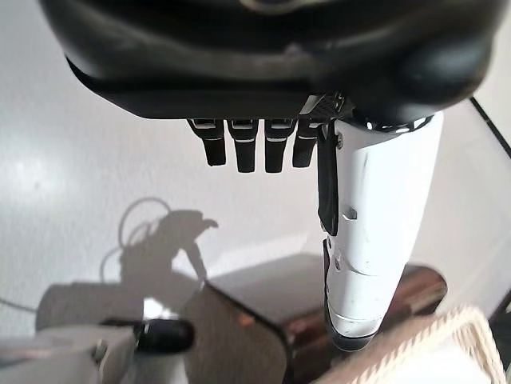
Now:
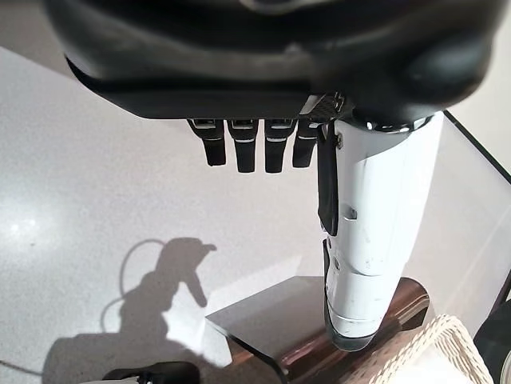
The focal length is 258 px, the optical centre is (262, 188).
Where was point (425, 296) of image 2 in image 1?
[442, 283]
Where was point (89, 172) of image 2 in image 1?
[100, 119]
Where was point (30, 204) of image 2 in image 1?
[38, 143]
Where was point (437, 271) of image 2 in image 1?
[445, 268]
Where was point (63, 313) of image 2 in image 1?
[63, 256]
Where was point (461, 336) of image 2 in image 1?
[479, 329]
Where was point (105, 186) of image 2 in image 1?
[116, 135]
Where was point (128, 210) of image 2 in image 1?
[137, 163]
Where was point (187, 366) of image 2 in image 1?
[182, 325]
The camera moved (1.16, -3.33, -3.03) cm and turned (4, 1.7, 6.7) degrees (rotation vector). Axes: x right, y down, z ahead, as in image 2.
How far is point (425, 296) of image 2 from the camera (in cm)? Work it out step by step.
Match in image 1: (442, 283)
Lens distortion: small
Corrected for the turn = (442, 283) rotated by (-4, -1.7, -6.7) degrees = (446, 280)
Shift in x = 446 - 425 = 21 px
Pixels from centre = 446 - 262 = 184 px
Depth = (focal length · move right - pixels from centre · move ahead) / shift = (258 · 1.16 - 184 · (-3.03)) / 21 = (299.28 - (-557.52)) / 21 = 856.8 / 21 = 40.8 cm
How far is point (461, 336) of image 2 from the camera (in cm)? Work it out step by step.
Match in image 1: (479, 329)
Lens distortion: small
Corrected for the turn = (479, 329) rotated by (-4, -1.7, -6.7) degrees = (490, 323)
Shift in x = 490 - 461 = 29 px
Pixels from centre = 490 - 262 = 228 px
Depth = (focal length · move right - pixels from centre · move ahead) / shift = (258 · 1.16 - 228 · (-3.03)) / 29 = (299.28 - (-690.84)) / 29 = 990.12 / 29 = 34.1 cm
